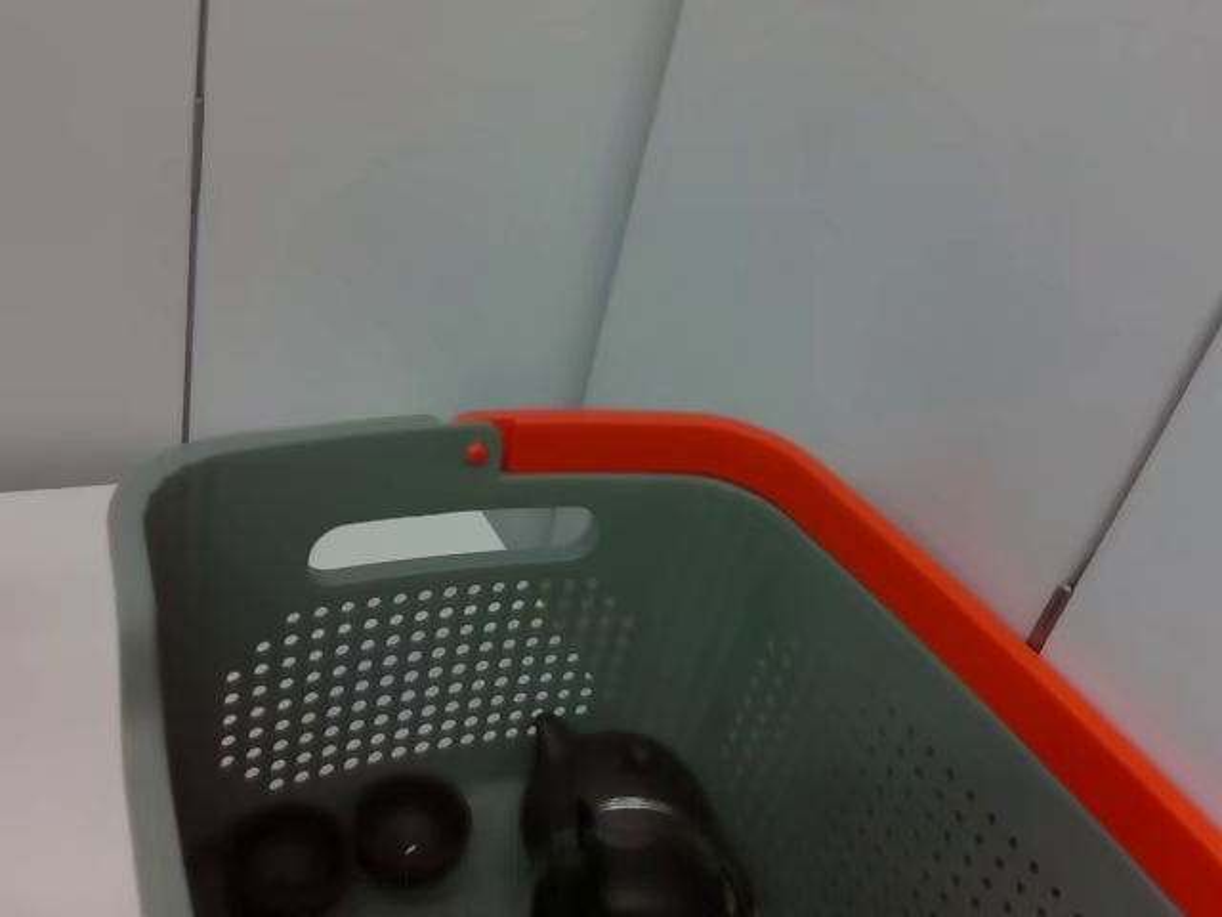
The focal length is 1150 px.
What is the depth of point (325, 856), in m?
0.451
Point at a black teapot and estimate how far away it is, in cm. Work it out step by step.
Position in the image: (621, 835)
Endpoints: (522, 815), (711, 815)
Apparent size = 711 − 522 = 189 px
Real size ≈ 8.0 cm
Distance from the camera = focal length × real size / apparent size = 1150 × 8.0 / 189 = 48.7 cm
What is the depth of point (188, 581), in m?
0.364
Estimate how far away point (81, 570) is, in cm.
58.4
